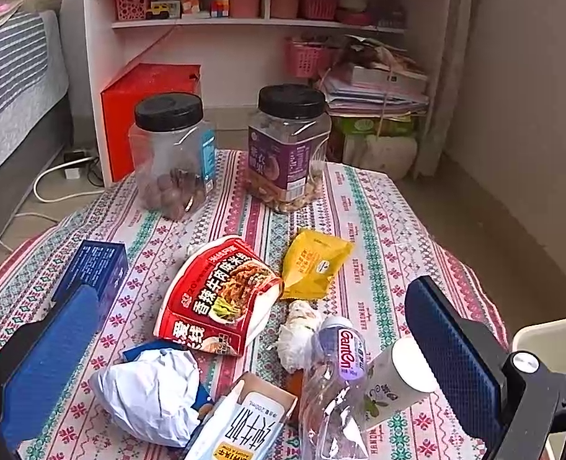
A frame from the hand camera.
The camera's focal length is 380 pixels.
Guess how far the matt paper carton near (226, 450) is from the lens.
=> 25.9 cm
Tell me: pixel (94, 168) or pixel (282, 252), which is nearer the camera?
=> pixel (282, 252)
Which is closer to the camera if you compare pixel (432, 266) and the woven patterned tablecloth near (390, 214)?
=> pixel (432, 266)
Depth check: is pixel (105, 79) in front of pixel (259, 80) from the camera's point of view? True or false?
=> true
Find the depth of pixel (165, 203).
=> 52.9 cm
